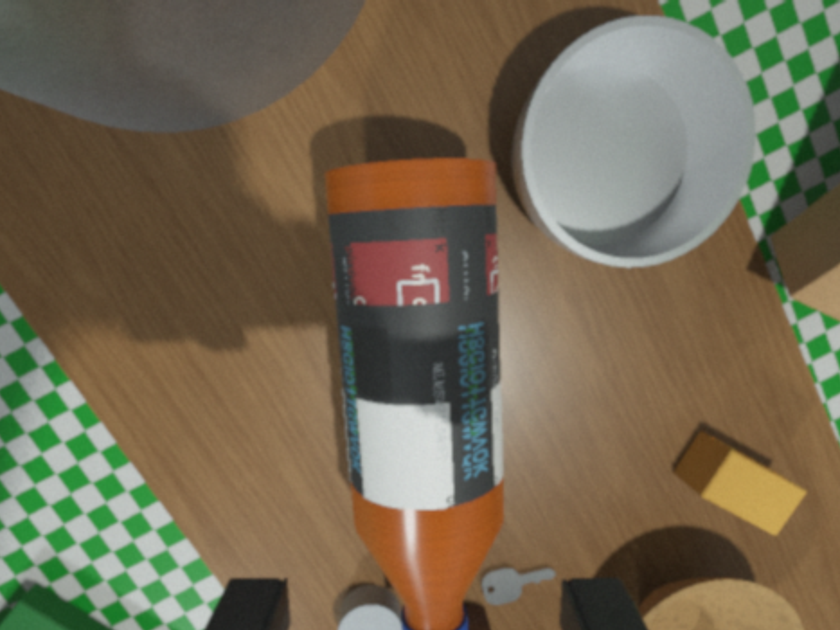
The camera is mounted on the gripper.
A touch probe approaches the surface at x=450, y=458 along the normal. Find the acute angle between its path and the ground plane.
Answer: 78°
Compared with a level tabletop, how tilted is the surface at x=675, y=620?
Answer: 0°
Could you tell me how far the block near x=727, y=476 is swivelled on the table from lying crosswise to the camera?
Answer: 29°
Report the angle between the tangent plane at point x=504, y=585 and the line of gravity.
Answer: 89°
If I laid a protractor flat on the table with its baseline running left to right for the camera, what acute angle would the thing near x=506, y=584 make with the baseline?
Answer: 12°
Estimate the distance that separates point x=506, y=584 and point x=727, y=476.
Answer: 11.9 cm
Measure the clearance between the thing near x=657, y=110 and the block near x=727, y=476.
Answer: 9.9 cm
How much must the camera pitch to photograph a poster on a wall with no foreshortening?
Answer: 79°
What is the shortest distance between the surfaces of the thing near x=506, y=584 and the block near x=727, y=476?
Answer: 7.8 cm
